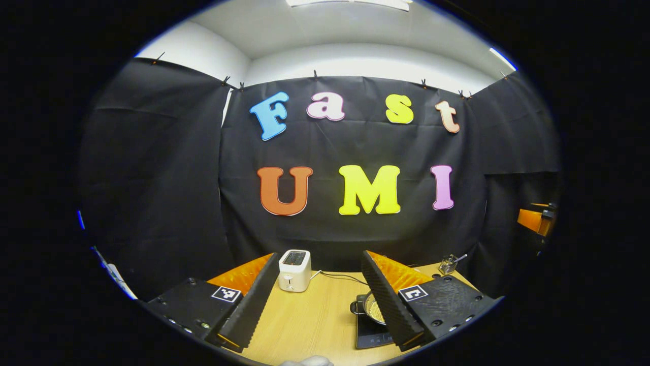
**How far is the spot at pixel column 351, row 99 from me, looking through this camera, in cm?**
About 68.6 centimetres

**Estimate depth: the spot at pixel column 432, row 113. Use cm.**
About 64.4 centimetres

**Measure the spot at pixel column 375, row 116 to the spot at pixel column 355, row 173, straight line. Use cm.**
About 32.7 centimetres

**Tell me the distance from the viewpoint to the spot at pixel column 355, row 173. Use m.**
About 0.695 metres

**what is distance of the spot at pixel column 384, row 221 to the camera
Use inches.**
About 27.1 inches

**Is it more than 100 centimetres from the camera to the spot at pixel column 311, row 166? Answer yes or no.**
No

